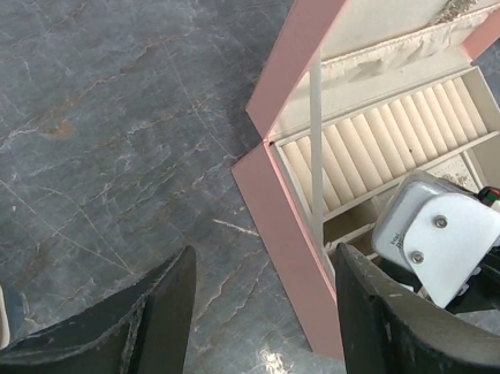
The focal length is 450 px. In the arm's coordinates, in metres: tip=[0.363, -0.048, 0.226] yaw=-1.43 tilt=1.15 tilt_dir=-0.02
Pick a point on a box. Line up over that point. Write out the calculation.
Box: pixel (370, 94)
Where the gripper would land: (168, 285)
Error right in the picture ≈ 0.138 m
Error up in the picture ≈ 0.146 m
Picture right, in the arm's axes = (cos(yaw), sin(yaw)) = (cos(-1.43), sin(-1.43)) = (0.140, -0.990)
Picture up, in the arm's axes = (-sin(yaw), cos(yaw)) = (0.990, 0.140)
Move = error right × picture right + error up × picture up = 0.138 × (0.140, -0.990) + 0.146 × (0.990, 0.140) = (0.164, -0.116) m
Target = tip + move = (0.363, -0.048) + (0.164, -0.116) = (0.527, -0.164) m
Distance to move = √(0.164² + (-0.116)²) = 0.201 m
Lined up to begin with (within 0.02 m)? 0.201 ≥ 0.02, so no
